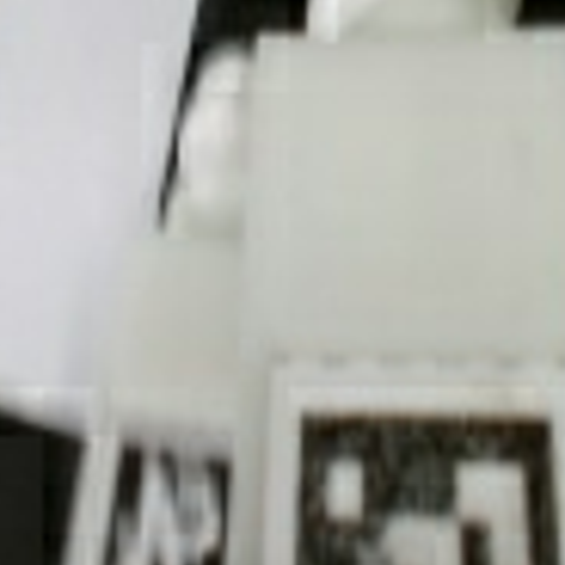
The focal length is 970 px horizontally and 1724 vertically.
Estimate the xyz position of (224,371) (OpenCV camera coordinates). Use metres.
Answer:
(-0.009, 0.008, 0.161)

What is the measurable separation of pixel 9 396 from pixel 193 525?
2.23 inches

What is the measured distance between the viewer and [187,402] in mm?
160

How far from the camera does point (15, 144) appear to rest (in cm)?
21.0

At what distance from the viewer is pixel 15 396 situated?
194 millimetres

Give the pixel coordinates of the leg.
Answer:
[420,254]

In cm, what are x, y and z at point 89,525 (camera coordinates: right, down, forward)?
(-3.0, 2.1, 15.6)

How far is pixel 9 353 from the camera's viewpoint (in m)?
0.197

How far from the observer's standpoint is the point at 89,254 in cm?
20.1

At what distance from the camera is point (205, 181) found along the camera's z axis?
0.574 feet

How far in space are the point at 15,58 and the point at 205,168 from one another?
6.2 centimetres

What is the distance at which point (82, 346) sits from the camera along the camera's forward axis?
196 mm

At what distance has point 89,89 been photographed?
0.697 feet

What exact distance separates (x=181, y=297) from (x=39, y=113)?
0.206ft
